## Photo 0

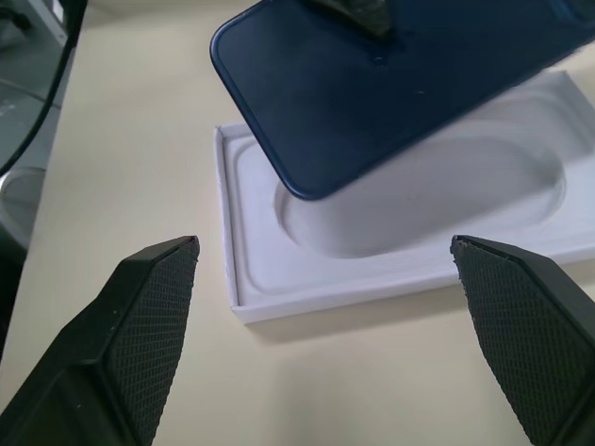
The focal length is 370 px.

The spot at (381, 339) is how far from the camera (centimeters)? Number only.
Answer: 14.2
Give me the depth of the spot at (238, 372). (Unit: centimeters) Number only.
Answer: 14.0
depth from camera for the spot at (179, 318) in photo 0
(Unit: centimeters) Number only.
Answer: 8.5
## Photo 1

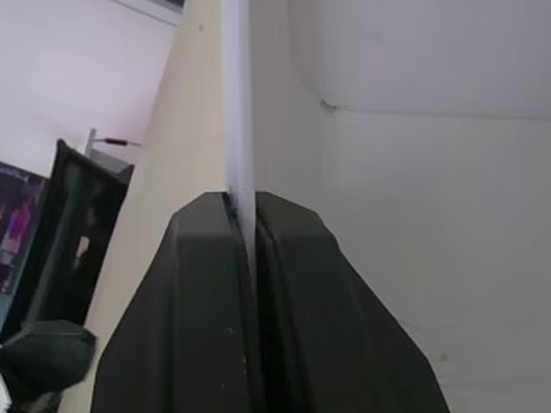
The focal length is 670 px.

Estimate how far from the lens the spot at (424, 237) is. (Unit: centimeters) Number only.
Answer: 12.2
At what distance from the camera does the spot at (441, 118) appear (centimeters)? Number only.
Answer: 13.2
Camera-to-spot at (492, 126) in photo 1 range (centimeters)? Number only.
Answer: 13.3
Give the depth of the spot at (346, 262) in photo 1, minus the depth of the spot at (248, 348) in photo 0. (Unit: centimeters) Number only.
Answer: -6.9
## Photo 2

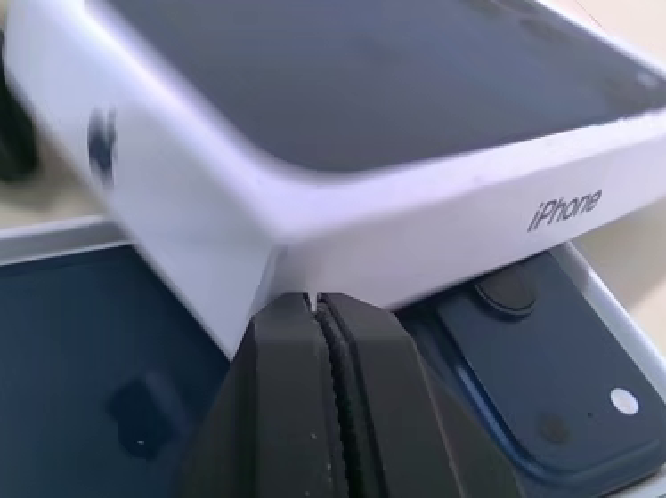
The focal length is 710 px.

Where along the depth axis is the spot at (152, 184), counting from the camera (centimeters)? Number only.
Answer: 10.7
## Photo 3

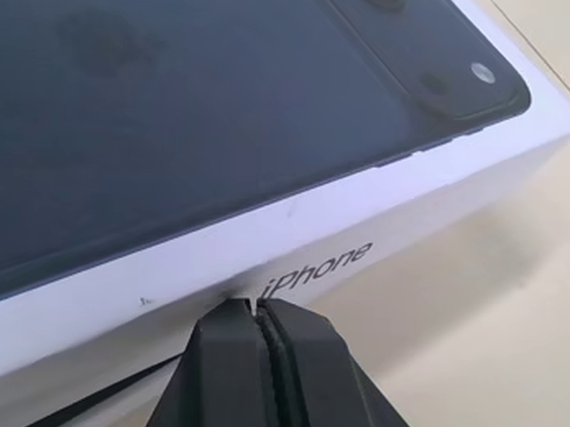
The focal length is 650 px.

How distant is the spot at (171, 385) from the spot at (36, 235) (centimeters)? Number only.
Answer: 2.7
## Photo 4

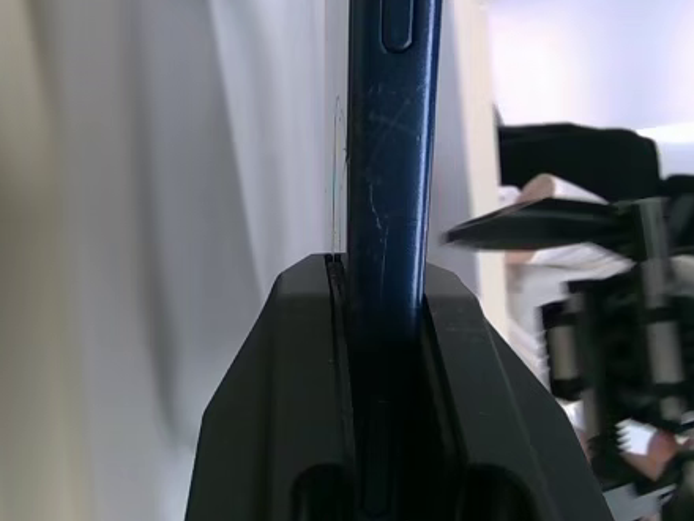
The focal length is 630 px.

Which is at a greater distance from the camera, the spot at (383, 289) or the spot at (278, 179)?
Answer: spot at (278, 179)
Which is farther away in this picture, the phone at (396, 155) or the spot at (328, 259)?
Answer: spot at (328, 259)
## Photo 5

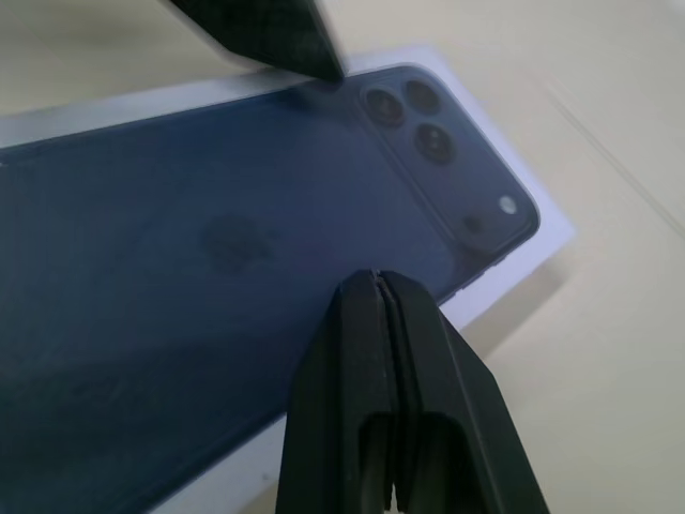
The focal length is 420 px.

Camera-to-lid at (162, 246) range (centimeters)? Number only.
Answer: 9.3
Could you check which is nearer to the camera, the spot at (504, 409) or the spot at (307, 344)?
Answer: spot at (504, 409)
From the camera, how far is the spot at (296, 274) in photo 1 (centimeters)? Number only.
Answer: 7.3
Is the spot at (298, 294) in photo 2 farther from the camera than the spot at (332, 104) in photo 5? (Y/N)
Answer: N.
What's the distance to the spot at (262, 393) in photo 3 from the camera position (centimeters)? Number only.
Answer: 7.1
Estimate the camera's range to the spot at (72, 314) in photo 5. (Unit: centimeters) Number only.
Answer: 8.2
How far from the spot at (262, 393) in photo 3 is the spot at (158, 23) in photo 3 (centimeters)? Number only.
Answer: 7.7
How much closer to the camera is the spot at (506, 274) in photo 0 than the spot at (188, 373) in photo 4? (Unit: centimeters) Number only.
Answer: 6.6
